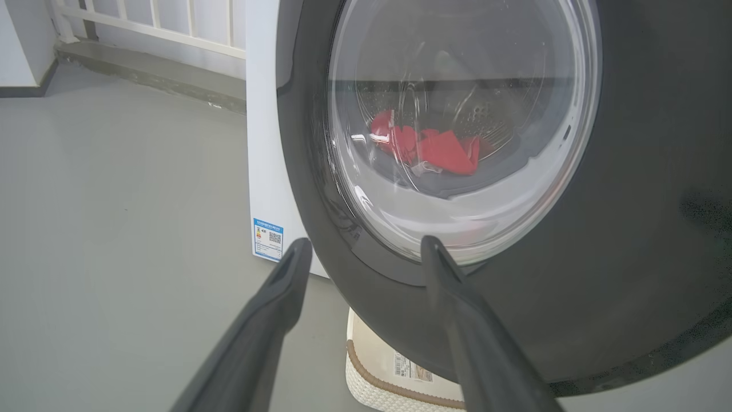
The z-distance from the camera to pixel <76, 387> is 16.0 in.
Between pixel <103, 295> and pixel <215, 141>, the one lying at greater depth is pixel <215, 141>.
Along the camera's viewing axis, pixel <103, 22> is 47.6 in out.
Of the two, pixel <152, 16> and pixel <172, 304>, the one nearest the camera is pixel <172, 304>.
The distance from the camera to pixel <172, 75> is 48.2 in.
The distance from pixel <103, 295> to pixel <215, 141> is 26.1 in.
